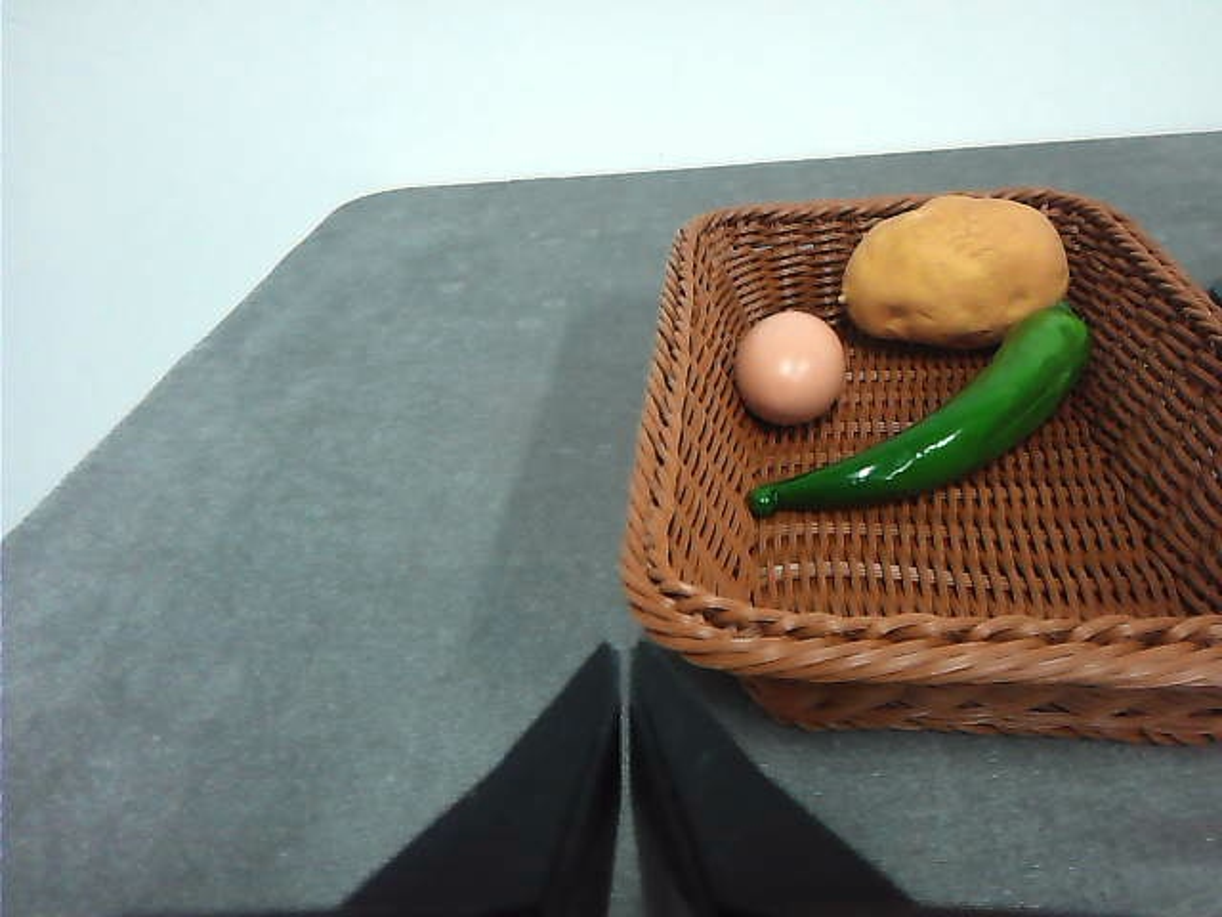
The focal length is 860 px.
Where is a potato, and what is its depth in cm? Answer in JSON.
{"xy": [948, 272], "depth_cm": 35.5}
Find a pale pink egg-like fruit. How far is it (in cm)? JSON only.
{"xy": [791, 354], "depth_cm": 33.3}
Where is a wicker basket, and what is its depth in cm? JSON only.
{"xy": [1041, 593], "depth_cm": 27.2}
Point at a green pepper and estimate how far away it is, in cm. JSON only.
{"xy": [1033, 371], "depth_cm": 32.1}
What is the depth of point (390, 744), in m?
0.257
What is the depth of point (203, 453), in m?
0.402
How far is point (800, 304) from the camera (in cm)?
42.9
